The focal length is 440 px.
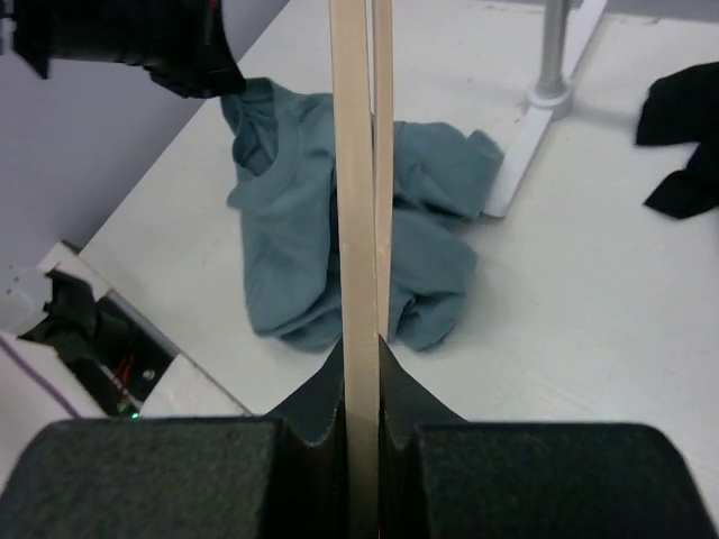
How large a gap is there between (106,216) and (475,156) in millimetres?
696

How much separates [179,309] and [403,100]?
451 mm

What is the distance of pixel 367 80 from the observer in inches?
3.15

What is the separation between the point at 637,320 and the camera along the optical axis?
42.9 centimetres

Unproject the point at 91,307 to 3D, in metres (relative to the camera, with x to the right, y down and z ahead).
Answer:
(-0.348, 0.039, 0.550)

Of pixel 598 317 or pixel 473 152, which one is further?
pixel 473 152

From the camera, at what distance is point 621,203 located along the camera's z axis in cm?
48.3

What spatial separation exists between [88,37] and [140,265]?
1.476ft

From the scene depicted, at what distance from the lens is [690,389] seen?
0.391 metres

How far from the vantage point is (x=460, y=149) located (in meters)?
0.519

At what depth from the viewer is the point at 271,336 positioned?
1.685ft

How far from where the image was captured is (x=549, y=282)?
1.555ft

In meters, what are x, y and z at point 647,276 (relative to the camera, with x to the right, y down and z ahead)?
(0.282, 0.000, 0.443)

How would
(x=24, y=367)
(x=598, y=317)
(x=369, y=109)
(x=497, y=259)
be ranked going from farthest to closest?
(x=24, y=367)
(x=497, y=259)
(x=598, y=317)
(x=369, y=109)

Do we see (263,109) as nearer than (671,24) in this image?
Yes

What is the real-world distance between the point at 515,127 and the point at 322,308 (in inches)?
13.43

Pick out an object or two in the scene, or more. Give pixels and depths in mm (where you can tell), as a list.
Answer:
- t-shirt [294, 241]: 478 mm
- hanger [357, 168]

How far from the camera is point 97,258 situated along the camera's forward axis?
0.746 metres
